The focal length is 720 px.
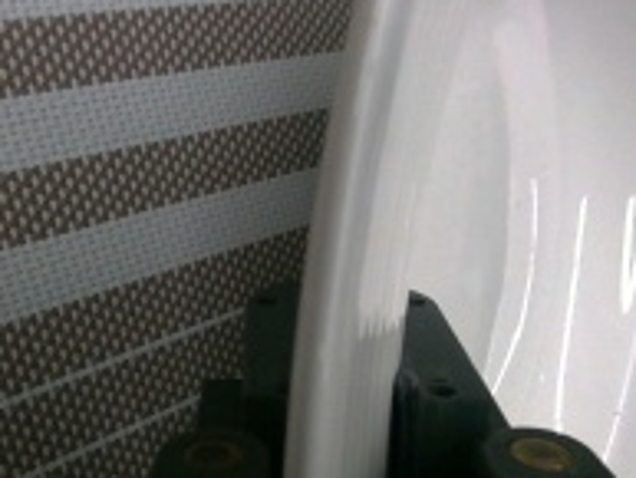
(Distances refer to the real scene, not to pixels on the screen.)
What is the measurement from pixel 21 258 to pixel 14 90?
26mm

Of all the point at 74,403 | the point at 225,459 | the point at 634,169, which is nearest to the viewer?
the point at 225,459

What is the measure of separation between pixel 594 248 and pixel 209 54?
11.8cm

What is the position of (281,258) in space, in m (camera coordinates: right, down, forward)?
(-0.008, 0.004, 0.145)

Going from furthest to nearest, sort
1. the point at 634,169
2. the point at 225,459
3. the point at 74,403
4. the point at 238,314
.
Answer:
the point at 634,169, the point at 238,314, the point at 74,403, the point at 225,459

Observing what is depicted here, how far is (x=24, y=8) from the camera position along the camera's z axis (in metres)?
0.112

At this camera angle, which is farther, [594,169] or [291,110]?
[594,169]

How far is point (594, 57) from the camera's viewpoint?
184 mm

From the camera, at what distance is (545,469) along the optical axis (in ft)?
0.225

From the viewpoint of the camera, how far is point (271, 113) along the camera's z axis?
0.471 feet

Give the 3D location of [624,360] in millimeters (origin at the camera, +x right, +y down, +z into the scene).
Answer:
(83, 34, 198)

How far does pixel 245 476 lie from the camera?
0.223 feet

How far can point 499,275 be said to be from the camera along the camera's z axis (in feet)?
0.615

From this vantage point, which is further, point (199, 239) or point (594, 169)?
point (594, 169)

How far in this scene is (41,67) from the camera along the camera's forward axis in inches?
4.48

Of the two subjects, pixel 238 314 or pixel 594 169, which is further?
pixel 594 169

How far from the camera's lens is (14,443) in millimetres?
108

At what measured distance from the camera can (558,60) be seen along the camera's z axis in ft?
0.609

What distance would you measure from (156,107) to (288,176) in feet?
0.103

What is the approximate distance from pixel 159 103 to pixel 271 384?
0.215ft

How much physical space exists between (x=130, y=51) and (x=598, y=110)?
0.122m

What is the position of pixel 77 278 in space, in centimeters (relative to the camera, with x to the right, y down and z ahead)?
(-4.0, 0.7, 11.6)

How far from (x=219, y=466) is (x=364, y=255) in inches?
1.02
